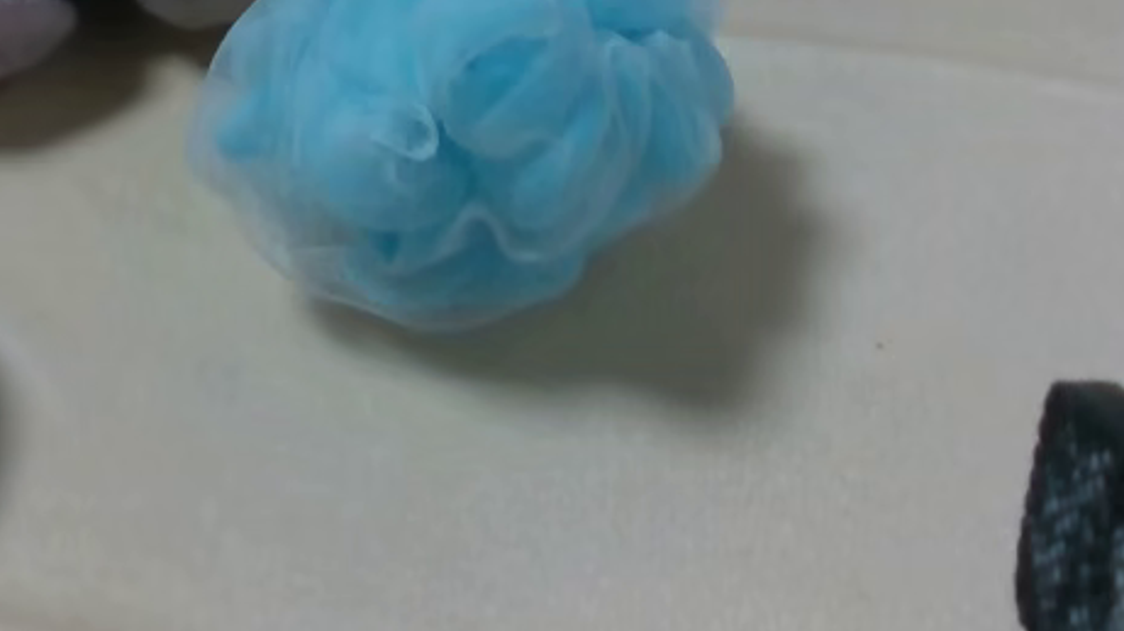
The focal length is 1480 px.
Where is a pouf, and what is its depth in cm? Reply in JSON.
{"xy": [469, 88], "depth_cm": 35.7}
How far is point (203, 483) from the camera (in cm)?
40.8
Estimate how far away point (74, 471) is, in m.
0.411
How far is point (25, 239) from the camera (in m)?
0.463
